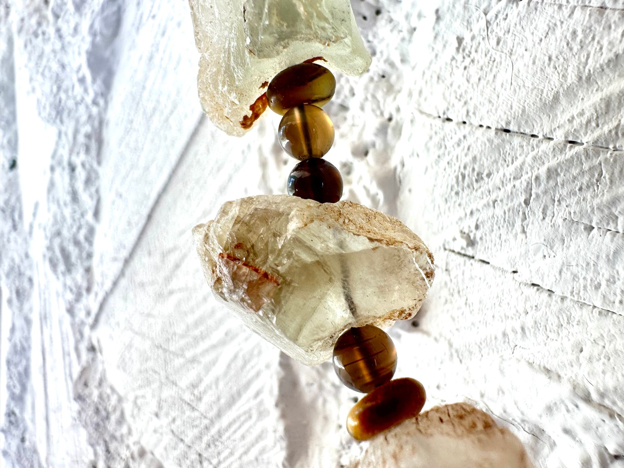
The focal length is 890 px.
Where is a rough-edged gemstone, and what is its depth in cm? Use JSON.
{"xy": [312, 269], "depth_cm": 9.5}
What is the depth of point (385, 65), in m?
0.115
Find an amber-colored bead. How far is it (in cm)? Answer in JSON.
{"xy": [385, 408], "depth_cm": 10.1}
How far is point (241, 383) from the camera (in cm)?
13.0
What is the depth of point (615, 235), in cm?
9.4
